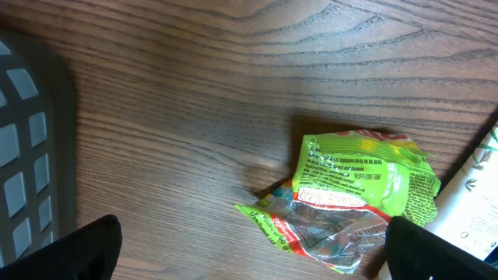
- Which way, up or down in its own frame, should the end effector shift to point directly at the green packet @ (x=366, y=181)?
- down
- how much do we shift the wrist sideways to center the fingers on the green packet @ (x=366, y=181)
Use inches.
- right 2.9in
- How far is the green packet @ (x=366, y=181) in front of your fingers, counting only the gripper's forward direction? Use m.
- 0.062m
